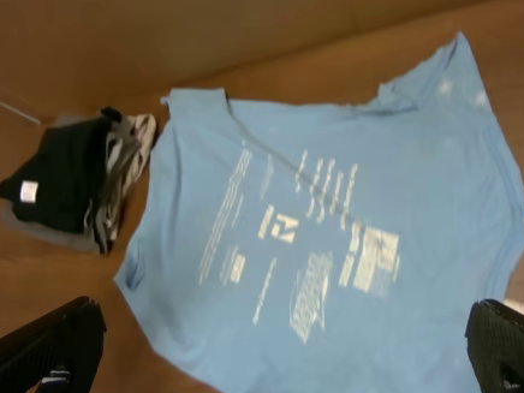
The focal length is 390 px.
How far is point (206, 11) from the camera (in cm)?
69.7
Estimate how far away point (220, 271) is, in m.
0.65
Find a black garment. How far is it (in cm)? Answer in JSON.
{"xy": [65, 170], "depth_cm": 71.7}
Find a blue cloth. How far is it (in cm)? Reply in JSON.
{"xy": [338, 225], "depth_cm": 59.3}
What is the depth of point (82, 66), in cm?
83.8
